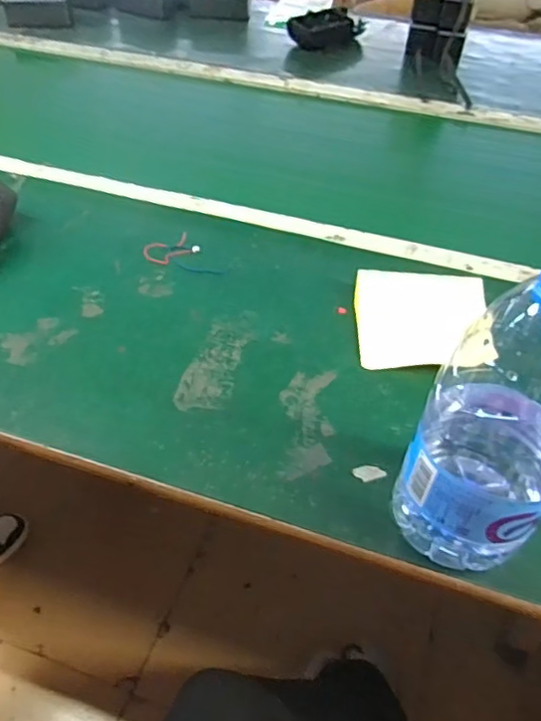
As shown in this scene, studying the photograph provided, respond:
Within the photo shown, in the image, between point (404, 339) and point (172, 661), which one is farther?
point (172, 661)

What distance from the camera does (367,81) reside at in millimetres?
1273

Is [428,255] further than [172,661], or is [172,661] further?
[172,661]

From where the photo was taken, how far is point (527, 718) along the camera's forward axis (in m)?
1.097

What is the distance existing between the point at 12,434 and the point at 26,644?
83.5 cm

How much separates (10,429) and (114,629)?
2.641 ft

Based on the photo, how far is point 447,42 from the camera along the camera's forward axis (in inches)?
45.39

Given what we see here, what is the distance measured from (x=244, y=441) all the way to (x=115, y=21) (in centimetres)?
122.2

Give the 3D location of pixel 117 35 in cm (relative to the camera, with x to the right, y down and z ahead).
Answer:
(-34.8, -72.4, 137.5)

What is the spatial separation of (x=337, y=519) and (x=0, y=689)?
38.33 inches

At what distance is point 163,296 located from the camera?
0.664 m

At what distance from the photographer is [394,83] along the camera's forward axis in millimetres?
1242

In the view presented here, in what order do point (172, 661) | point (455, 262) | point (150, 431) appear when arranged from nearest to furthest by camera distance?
point (150, 431), point (455, 262), point (172, 661)

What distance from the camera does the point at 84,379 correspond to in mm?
566

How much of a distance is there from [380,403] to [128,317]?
28.4cm

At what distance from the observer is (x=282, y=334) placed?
0.627 meters

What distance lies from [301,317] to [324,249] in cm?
13.9

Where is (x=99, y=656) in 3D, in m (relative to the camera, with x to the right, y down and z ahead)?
(-0.343, 0.595, 1.102)

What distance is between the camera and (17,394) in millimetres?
551

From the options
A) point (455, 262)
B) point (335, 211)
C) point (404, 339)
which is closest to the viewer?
point (404, 339)

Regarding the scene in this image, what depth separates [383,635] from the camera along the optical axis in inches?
47.74

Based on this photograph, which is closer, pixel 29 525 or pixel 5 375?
pixel 5 375

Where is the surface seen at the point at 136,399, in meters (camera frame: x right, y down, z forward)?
(-0.129, 0.039, 0.550)
